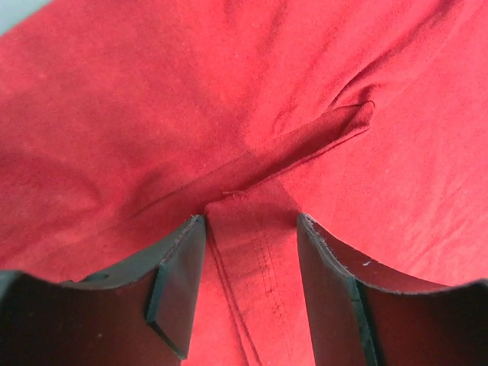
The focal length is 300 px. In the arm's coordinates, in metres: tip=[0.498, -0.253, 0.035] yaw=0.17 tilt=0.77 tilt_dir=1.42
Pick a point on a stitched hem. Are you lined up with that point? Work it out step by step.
Stitched hem: pixel (255, 281)
Where the gripper would land if it went straight down: (247, 220)
Offset right in the picture ~ 0.006 m
Offset up in the picture ~ -0.037 m
Picture right, in the arm's axes = (cos(yaw), sin(yaw)) = (cos(0.17), sin(0.17)) = (0.986, 0.169)
Picture up, in the arm's axes = (-sin(yaw), cos(yaw)) = (-0.169, 0.986)
Move = offset right * picture right + offset up * picture up = 0.006 * (0.986, 0.169) + (-0.037) * (-0.169, 0.986) = (0.012, -0.035) m
Goal = tip + move = (0.498, -0.253) + (0.012, -0.035) = (0.510, -0.288) m
Length of the move = sqrt(0.012**2 + (-0.035)**2) = 0.037 m
Lined up (within 0.02 m)? 0.037 >= 0.02, so no
